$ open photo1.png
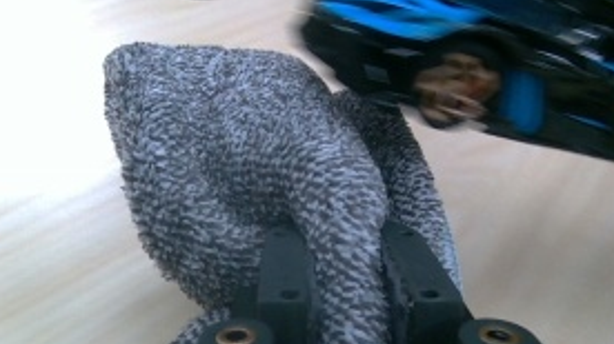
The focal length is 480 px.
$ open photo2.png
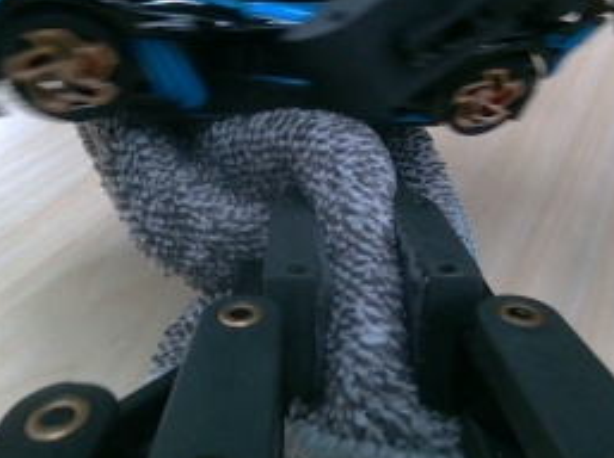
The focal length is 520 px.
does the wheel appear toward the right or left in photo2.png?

left

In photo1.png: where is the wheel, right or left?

right

